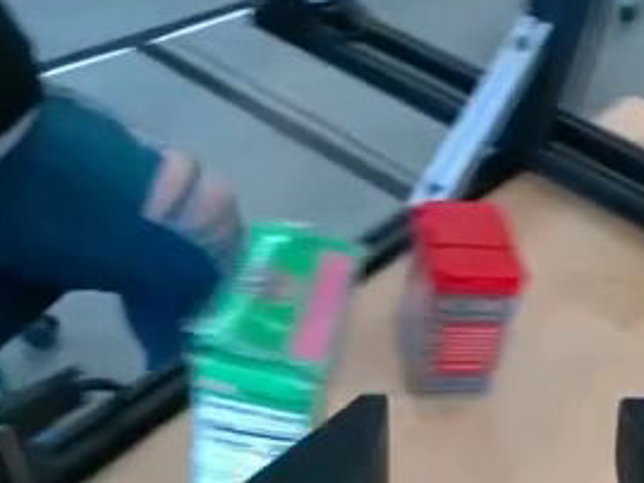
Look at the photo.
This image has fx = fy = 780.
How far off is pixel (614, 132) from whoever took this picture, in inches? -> 25.0 inches
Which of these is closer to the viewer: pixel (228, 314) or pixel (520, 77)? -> pixel (228, 314)
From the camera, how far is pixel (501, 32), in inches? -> 111.2 inches
